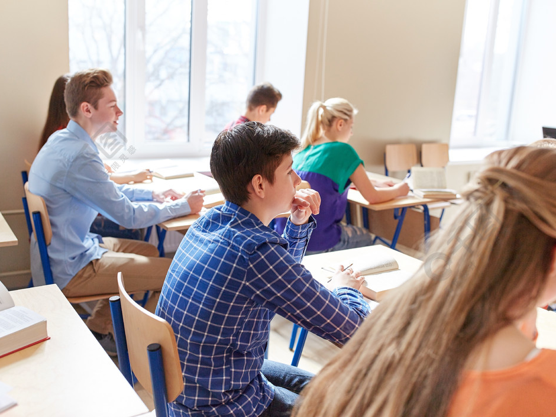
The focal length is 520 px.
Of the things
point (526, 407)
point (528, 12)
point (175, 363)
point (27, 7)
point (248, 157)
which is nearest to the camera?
point (526, 407)

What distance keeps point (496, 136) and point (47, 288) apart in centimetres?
538

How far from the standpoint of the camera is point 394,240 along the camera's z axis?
3.49m

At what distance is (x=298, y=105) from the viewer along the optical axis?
12.8 feet

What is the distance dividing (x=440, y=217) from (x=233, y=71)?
6.37ft

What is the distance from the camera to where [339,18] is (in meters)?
3.87

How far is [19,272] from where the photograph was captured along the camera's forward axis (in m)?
3.10

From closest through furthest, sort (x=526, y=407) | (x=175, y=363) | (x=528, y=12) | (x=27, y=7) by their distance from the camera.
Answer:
(x=526, y=407) < (x=175, y=363) < (x=27, y=7) < (x=528, y=12)

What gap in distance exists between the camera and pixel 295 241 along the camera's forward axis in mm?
1584

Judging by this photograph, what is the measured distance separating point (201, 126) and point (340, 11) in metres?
1.34

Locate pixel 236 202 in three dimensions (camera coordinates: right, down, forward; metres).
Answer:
(-0.10, -0.01, 1.26)

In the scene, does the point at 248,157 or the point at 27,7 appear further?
the point at 27,7

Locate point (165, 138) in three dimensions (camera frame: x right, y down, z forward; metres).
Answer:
(-0.84, -0.52, 3.87)

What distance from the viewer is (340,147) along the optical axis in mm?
2799

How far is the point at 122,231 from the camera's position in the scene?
2.93m

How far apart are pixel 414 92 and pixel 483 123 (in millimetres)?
1470

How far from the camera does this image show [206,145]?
4055mm

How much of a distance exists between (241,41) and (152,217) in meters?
2.18

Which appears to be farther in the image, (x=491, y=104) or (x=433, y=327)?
(x=491, y=104)

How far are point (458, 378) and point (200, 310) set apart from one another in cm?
65

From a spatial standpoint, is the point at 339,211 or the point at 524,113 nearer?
the point at 339,211

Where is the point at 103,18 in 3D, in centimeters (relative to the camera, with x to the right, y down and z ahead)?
(-114, -124, 342)

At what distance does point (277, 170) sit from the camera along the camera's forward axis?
128 centimetres
